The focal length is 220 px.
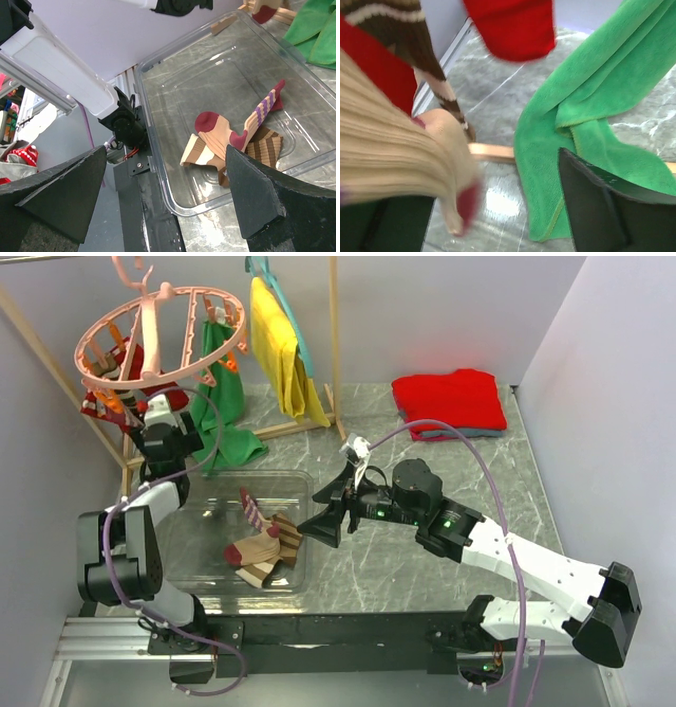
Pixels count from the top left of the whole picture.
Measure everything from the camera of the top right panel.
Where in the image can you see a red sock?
(510, 23)

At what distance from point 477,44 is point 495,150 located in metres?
0.206

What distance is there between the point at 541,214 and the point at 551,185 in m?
0.034

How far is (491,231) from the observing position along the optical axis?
0.249 m

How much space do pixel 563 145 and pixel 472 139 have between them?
0.116m

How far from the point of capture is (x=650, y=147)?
296 millimetres

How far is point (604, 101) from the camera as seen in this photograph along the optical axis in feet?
0.874

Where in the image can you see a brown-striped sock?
(405, 26)

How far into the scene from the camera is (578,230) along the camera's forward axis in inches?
4.26

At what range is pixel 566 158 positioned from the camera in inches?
5.15

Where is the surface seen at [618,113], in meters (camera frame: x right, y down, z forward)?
(0.146, -0.017, 0.280)

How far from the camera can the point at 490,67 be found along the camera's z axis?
0.348 m

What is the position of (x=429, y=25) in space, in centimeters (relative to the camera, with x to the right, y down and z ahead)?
(-13.0, -16.6, 35.0)

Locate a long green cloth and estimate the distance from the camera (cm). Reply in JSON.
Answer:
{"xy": [592, 102], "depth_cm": 26.0}

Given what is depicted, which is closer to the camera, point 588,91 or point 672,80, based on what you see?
point 588,91

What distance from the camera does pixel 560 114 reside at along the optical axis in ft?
0.805

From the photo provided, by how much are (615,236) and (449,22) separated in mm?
428

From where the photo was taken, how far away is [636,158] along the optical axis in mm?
248

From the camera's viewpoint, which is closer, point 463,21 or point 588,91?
point 588,91

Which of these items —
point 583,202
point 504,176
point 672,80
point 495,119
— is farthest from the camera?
point 672,80
